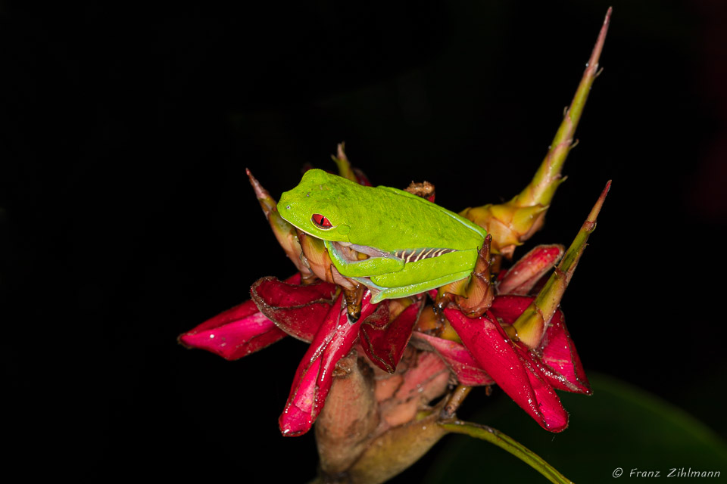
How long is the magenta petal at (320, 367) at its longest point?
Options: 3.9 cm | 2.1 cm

3.9 cm

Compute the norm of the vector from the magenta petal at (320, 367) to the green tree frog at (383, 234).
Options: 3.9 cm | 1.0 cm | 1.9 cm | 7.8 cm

3.9 cm

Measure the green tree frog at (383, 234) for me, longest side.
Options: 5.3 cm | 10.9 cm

5.3 cm

